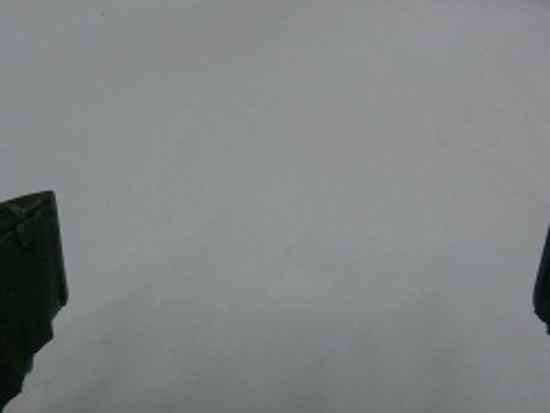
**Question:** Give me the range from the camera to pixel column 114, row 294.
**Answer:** Estimated at 167 mm.

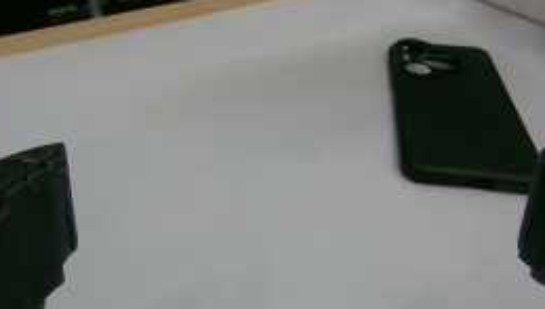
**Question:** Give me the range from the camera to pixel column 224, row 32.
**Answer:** Estimated at 410 mm.

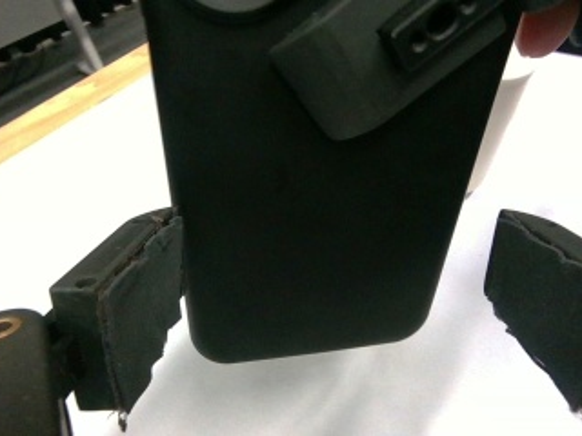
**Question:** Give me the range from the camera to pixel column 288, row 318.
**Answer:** Estimated at 133 mm.

